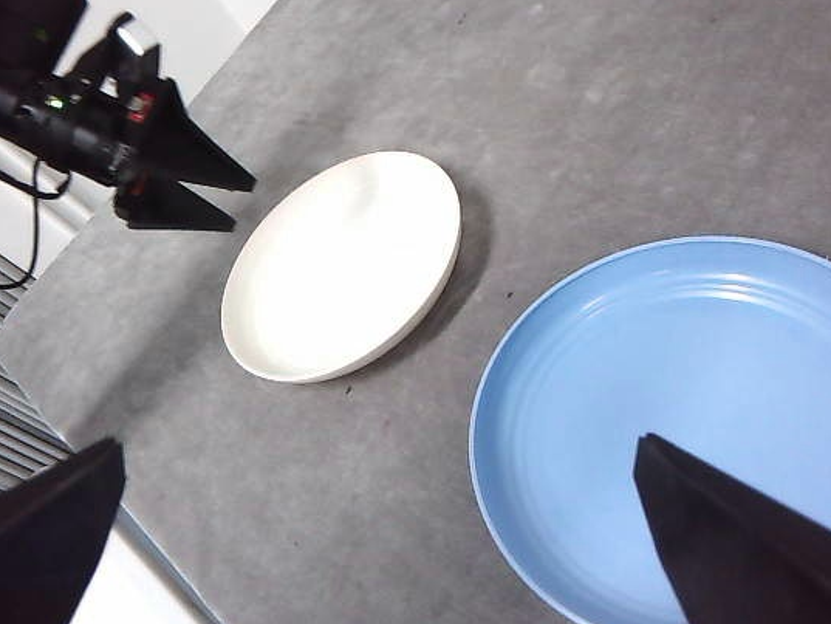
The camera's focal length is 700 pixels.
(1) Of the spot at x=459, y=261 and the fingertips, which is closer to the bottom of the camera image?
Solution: The fingertips are nearer the bottom of the camera image than the spot at x=459, y=261.
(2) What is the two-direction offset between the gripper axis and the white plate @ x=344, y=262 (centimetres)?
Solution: Move 2.6 centimetres left and 9.8 centimetres down.
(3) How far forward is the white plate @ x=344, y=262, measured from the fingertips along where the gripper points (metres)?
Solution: 0.392 metres ahead.
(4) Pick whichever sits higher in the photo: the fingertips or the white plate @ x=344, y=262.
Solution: In the photo, the white plate @ x=344, y=262 appears higher than the fingertips.
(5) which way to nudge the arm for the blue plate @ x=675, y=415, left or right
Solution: I'm going with right.
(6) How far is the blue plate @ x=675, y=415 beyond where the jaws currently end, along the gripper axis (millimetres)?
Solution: 185 millimetres or so.
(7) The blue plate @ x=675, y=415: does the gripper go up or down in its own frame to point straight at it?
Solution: Move down.
